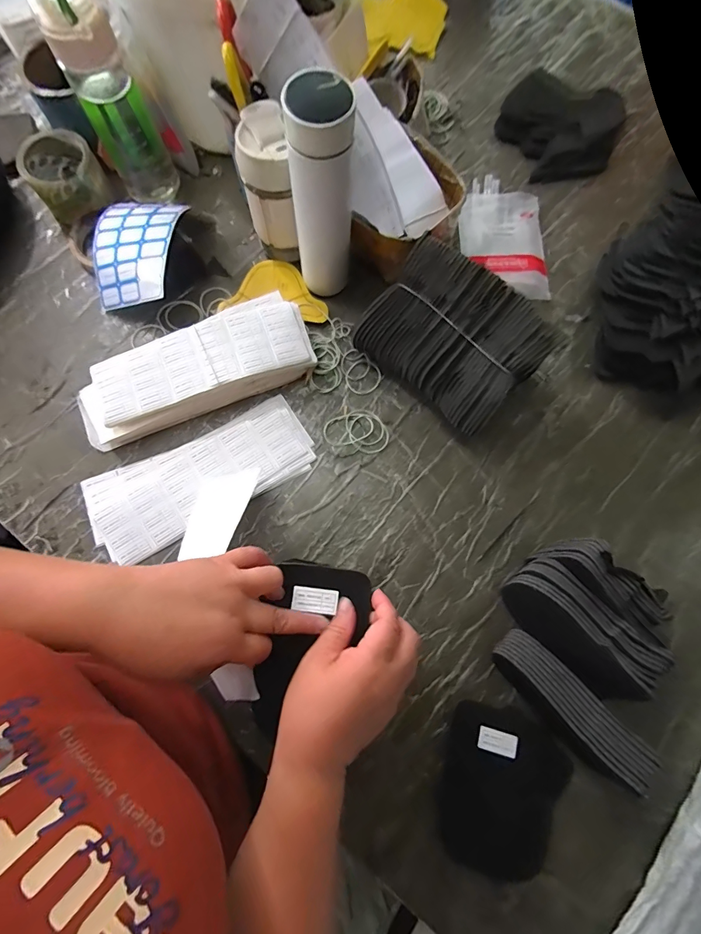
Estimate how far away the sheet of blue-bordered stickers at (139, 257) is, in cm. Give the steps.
Edge pixels: (134, 201), (134, 307)
True span ~ 13.6 cm
Span in the image = 307 - 201 = 106 px
Focal length ~ 390 px
Depth = focal length * true span / span in the image = 390 * 13.6 / 106 = 50.0 cm
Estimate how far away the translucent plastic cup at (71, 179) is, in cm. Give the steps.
Edge pixels: (36, 132), (89, 214)
True span ~ 13.1 cm
Span in the image = sqrt((89 - 36)**2 + (214 - 132)**2) = 98 px
Depth = focal length * true span / span in the image = 390 * 13.1 / 98 = 52.1 cm
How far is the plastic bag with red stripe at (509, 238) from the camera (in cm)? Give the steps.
Edge pixels: (474, 179), (549, 300)
True span ~ 20.4 cm
Span in the image = sqrt((549 - 474)**2 + (300 - 179)**2) = 142 px
Depth = focal length * true span / span in the image = 390 * 20.4 / 142 = 56.0 cm
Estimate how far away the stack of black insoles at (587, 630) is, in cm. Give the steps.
Edge pixels: (526, 559), (661, 676)
True span ~ 18.9 cm
Span in the image = sqrt((661 - 526)**2 + (676 - 559)**2) = 179 px
Depth = focal length * true span / span in the image = 390 * 18.9 / 179 = 41.2 cm
